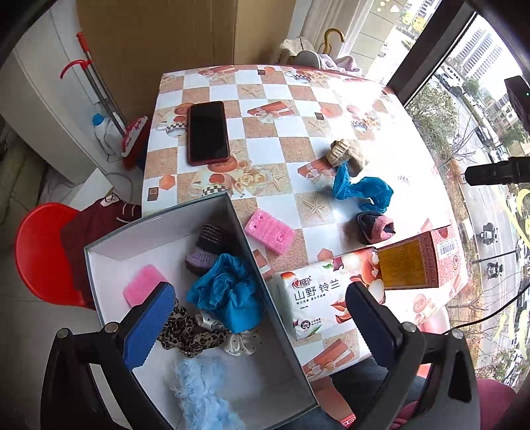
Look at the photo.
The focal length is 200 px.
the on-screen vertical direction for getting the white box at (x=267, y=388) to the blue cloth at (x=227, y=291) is up
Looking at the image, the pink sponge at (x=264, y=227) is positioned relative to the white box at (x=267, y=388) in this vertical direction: up.
